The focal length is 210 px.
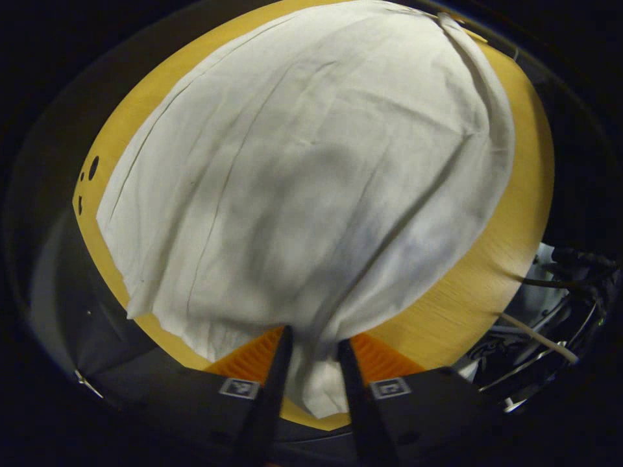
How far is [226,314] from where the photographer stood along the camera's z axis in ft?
0.484

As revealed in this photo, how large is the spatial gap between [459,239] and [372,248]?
6.6cm

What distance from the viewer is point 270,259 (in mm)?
139

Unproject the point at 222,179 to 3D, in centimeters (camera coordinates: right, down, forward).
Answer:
(-6.7, -4.7, 14.3)

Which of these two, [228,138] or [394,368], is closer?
[394,368]

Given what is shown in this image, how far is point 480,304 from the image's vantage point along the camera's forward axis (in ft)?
0.399

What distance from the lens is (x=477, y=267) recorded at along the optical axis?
0.123m

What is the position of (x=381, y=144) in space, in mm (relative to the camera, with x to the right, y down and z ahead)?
(47, -69, 124)

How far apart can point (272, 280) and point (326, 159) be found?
102mm

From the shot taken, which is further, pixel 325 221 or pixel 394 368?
pixel 325 221

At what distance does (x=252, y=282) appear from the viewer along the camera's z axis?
0.471 feet

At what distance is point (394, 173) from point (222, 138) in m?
0.136

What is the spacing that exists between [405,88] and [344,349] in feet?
0.741

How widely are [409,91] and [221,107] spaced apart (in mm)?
163

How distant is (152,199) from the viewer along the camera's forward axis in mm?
156

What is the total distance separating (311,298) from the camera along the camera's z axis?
137 mm

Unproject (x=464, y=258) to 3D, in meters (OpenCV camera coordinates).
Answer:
(0.115, 0.021, 0.124)

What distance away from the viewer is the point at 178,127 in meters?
0.150

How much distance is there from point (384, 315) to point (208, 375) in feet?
0.377

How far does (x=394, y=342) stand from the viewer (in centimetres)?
13.3
